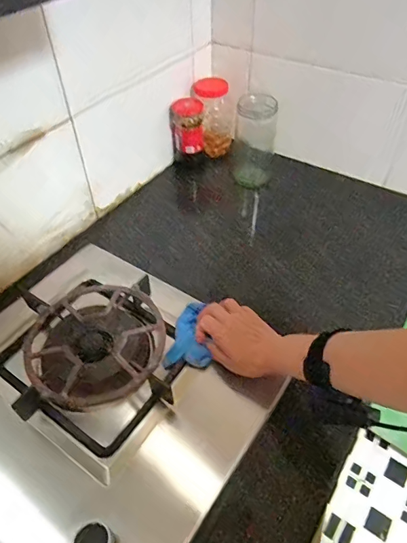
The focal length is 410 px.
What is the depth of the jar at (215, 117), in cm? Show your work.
Edge pixels: (205, 77), (223, 155)
Physical size ≈ 17.9 cm
Size in the image = sqrt((223 - 205)^2 + (155 - 77)^2) = 80 px
Depth = focal length * physical size / size in the image = 410 * 17.9 / 80 = 91.7 cm
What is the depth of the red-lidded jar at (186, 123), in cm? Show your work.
Edge pixels: (185, 97), (187, 156)
Physical size ≈ 12.5 cm
Size in the image = sqrt((187 - 185)^2 + (156 - 97)^2) = 59 px
Depth = focal length * physical size / size in the image = 410 * 12.5 / 59 = 86.9 cm
